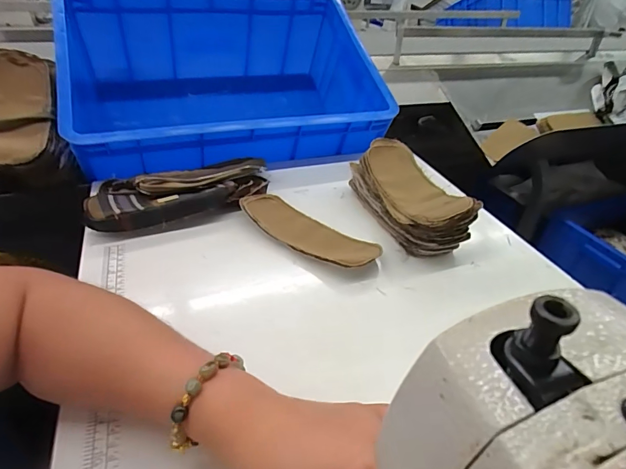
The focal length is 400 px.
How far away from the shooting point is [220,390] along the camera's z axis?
26.2 centimetres

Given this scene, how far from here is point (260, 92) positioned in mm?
928

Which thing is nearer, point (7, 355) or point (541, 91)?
point (7, 355)

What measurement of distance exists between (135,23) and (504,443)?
882 millimetres

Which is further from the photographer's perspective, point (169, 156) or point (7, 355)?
point (169, 156)

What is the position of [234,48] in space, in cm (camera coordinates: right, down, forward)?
(-16.5, -39.2, 84.1)

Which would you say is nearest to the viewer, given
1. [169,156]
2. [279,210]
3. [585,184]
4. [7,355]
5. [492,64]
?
[7,355]

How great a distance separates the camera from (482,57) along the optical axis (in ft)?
3.887

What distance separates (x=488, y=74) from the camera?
114.1 cm

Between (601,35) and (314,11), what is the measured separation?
3.265 ft

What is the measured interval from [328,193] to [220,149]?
0.609 ft

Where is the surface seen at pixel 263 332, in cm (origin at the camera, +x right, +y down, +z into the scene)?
(-5.6, 11.1, 45.1)

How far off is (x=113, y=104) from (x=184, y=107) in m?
0.136

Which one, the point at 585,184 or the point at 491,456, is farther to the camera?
the point at 585,184

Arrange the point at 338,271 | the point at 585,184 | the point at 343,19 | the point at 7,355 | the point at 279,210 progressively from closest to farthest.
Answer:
1. the point at 7,355
2. the point at 338,271
3. the point at 279,210
4. the point at 343,19
5. the point at 585,184

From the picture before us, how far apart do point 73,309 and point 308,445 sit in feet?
0.673

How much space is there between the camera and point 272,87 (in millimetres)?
948

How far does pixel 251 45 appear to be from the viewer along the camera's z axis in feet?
2.824

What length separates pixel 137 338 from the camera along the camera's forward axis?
291 mm

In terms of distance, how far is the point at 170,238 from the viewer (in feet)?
1.615

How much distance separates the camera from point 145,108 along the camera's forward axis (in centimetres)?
83.6

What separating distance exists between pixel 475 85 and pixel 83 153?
1002 millimetres

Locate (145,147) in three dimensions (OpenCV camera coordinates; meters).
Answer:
(-0.242, -0.127, 0.581)
